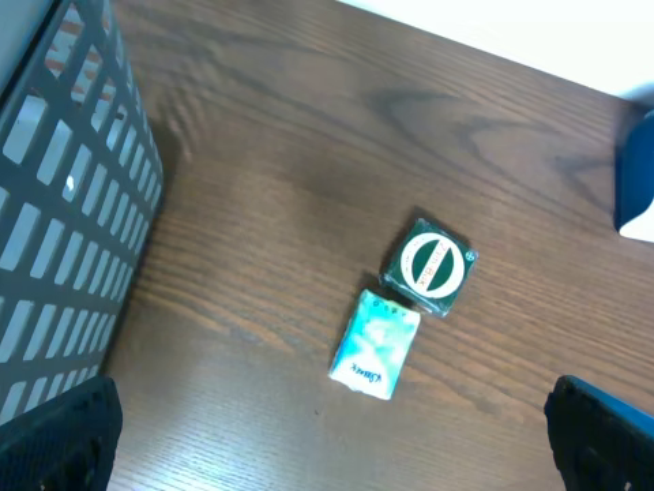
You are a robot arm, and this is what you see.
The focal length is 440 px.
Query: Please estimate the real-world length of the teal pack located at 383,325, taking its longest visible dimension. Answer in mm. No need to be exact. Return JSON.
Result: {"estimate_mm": 76}
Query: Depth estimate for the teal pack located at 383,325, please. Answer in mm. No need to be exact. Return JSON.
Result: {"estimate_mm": 355}
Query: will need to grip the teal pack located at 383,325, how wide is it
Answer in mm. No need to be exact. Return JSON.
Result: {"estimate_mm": 51}
